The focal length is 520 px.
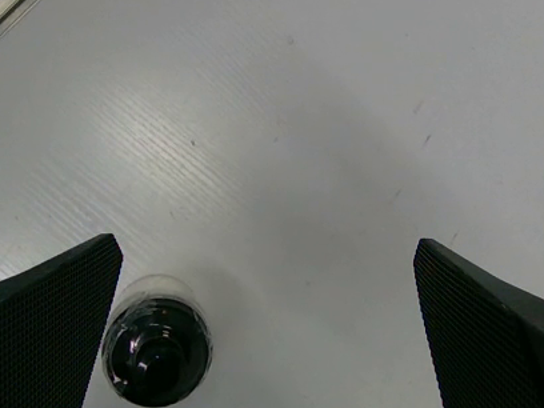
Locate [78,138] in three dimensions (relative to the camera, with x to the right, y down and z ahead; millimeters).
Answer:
(-139, -48, 376)

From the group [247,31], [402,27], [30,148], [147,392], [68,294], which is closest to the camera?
[68,294]

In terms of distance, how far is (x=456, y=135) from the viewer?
1.444 feet

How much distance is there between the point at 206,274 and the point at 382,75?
0.704 ft

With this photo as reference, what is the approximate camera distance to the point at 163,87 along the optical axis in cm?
38.9

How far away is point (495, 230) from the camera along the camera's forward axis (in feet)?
1.459

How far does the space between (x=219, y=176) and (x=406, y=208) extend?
0.155 meters

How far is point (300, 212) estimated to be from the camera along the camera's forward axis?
0.408 m

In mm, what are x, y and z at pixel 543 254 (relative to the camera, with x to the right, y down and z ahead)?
(240, 44, 455)

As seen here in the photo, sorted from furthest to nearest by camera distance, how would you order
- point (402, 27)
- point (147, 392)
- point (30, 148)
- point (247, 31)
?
point (402, 27) → point (247, 31) → point (30, 148) → point (147, 392)

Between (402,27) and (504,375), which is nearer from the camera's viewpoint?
(504,375)

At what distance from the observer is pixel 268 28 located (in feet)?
1.338

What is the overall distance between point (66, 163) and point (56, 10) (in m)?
0.113

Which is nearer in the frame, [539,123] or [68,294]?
[68,294]

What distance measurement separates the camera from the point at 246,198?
40.0cm

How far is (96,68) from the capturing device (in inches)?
14.96

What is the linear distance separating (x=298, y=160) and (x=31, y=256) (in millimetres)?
205

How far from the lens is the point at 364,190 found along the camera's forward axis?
1.378 feet

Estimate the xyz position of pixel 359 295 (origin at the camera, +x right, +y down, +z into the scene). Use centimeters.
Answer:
(7.0, 7.2, 41.6)

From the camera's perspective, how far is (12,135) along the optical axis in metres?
0.367

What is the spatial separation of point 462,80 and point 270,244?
21.9 centimetres

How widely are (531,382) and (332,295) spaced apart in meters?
0.334

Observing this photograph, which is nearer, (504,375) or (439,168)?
(504,375)
